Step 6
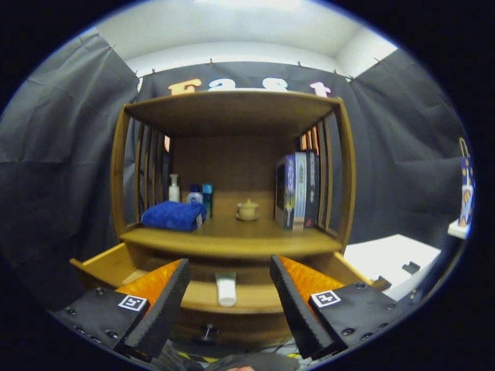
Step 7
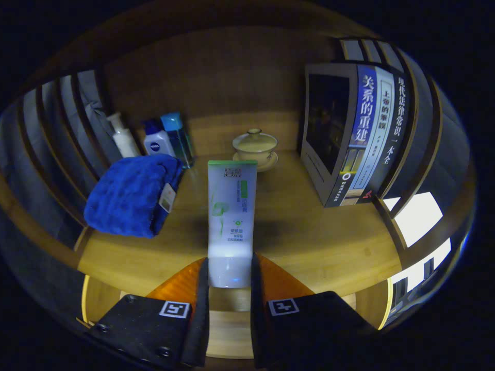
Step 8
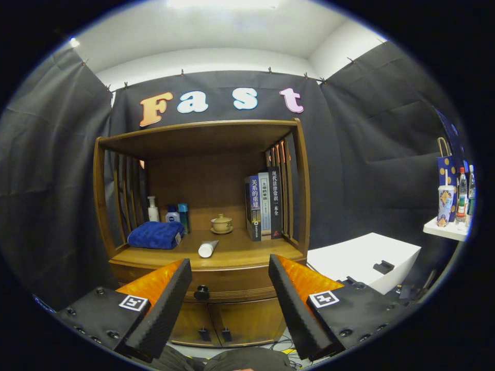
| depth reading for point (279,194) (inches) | 21.8 |
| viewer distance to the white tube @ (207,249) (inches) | 16.8 |
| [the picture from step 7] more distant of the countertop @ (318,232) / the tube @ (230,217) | countertop |
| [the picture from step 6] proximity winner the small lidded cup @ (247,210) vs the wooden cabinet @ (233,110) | wooden cabinet |
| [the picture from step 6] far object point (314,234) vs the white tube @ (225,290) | point (314,234) |
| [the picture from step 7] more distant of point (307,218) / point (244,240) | point (307,218) |
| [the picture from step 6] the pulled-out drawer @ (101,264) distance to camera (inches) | 8.7 |
